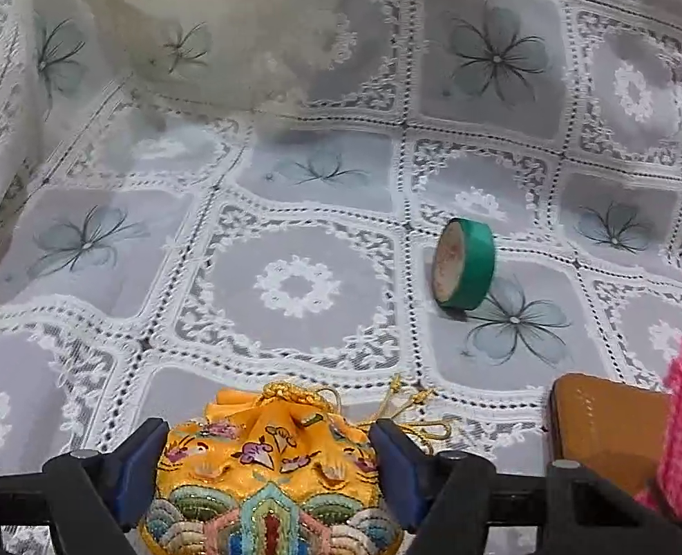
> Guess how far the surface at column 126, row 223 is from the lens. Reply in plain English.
The estimated depth of the surface at column 126, row 223 from the camera is 27.9 cm.
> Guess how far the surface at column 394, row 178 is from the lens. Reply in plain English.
The estimated depth of the surface at column 394, row 178 from the camera is 39.2 cm.
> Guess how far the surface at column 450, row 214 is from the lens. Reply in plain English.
The estimated depth of the surface at column 450, row 214 from the camera is 35.3 cm.
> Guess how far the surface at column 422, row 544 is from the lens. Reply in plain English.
The estimated depth of the surface at column 422, row 544 from the camera is 6.8 cm.
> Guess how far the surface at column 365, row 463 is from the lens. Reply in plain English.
The estimated depth of the surface at column 365, row 463 from the camera is 12.6 cm.
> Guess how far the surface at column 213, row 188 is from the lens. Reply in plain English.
The estimated depth of the surface at column 213, row 188 from the camera is 32.2 cm.
